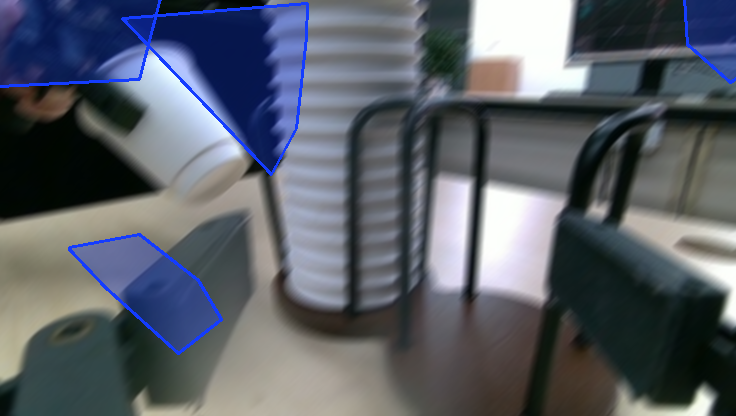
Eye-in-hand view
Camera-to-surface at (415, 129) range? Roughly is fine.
16 centimeters.

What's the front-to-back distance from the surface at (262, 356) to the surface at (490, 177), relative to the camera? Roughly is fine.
139 centimeters.

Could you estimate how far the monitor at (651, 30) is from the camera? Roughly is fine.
139 centimeters.

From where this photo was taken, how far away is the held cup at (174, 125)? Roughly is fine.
25 centimeters.

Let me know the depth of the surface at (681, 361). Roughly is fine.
6 centimeters.

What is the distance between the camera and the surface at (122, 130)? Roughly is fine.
25 centimeters.

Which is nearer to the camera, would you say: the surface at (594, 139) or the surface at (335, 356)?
The surface at (594, 139).

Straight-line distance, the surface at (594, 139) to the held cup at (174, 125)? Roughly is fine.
24 centimeters.

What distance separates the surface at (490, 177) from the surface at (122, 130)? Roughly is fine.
151 centimeters.

